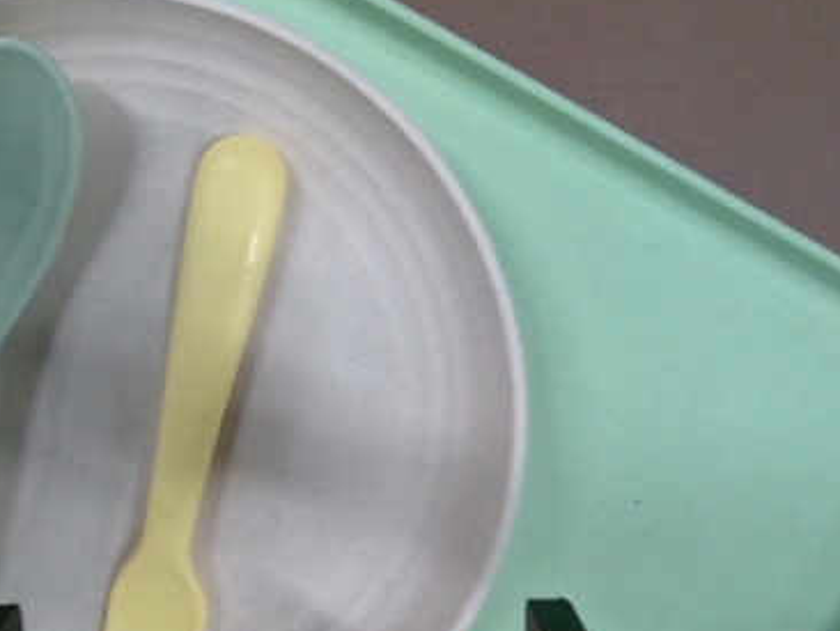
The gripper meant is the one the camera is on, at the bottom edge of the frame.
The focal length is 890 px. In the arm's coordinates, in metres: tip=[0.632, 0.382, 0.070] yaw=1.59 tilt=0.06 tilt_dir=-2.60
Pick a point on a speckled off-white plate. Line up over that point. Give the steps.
Speckled off-white plate: at (359, 510)
Where the gripper would land: (299, 517)
Offset right in the picture ≈ 0.015 m
Offset up in the picture ≈ 0.002 m
Picture right, in the arm's axes = (cos(yaw), sin(yaw)) = (cos(1.59), sin(1.59)) = (-0.019, 1.000)
Picture up, in the arm's axes = (-sin(yaw), cos(yaw)) = (-1.000, -0.019)
Move = offset right × picture right + offset up × picture up = 0.015 × (-0.019, 1.000) + 0.002 × (-1.000, -0.019) = (-0.002, 0.015) m
Target = tip + move = (0.632, 0.382) + (-0.002, 0.015) = (0.630, 0.397) m
Length of the move = √((-0.002)² + 0.015²) = 0.015 m
Already lined up (within 0.02 m)? 0.015 < 0.02, so yes
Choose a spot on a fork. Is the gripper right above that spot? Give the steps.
Fork: at (159, 606)
Where the gripper would land: (299, 517)
Offset right in the picture ≈ -0.035 m
Offset up in the picture ≈ -0.021 m
Picture right, in the arm's axes = (cos(yaw), sin(yaw)) = (cos(1.59), sin(1.59)) = (-0.019, 1.000)
Picture up, in the arm's axes = (-sin(yaw), cos(yaw)) = (-1.000, -0.019)
Move = offset right × picture right + offset up × picture up = -0.035 × (-0.019, 1.000) + (-0.021) × (-1.000, -0.019) = (0.022, -0.035) m
Target = tip + move = (0.632, 0.382) + (0.022, -0.035) = (0.654, 0.347) m
Length of the move = √(0.022² + (-0.035)²) = 0.041 m
Lined up (within 0.02 m)? 0.041 ≥ 0.02, so no
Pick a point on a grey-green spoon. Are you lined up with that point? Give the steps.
Grey-green spoon: at (1, 131)
Where the gripper would land: (299, 517)
Offset right in the picture ≈ -0.066 m
Offset up in the picture ≈ 0.097 m
Picture right, in the arm's axes = (cos(yaw), sin(yaw)) = (cos(1.59), sin(1.59)) = (-0.019, 1.000)
Picture up, in the arm's axes = (-sin(yaw), cos(yaw)) = (-1.000, -0.019)
Move = offset right × picture right + offset up × picture up = -0.066 × (-0.019, 1.000) + 0.097 × (-1.000, -0.019) = (-0.096, -0.068) m
Target = tip + move = (0.632, 0.382) + (-0.096, -0.068) = (0.536, 0.314) m
Length of the move = √((-0.096)² + (-0.068)²) = 0.118 m
Lined up (within 0.02 m)? 0.118 ≥ 0.02, so no
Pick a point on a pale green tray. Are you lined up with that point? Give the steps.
Pale green tray: at (767, 437)
Where the gripper would land: (299, 517)
Offset right in the picture ≈ 0.120 m
Offset up in the picture ≈ 0.019 m
Picture right, in the arm's axes = (cos(yaw), sin(yaw)) = (cos(1.59), sin(1.59)) = (-0.019, 1.000)
Picture up, in the arm's axes = (-sin(yaw), cos(yaw)) = (-1.000, -0.019)
Move = offset right × picture right + offset up × picture up = 0.120 × (-0.019, 1.000) + 0.019 × (-1.000, -0.019) = (-0.021, 0.120) m
Target = tip + move = (0.632, 0.382) + (-0.021, 0.120) = (0.611, 0.502) m
Length of the move = √((-0.021)² + 0.120²) = 0.122 m
Lined up (within 0.02 m)? 0.122 ≥ 0.02, so no
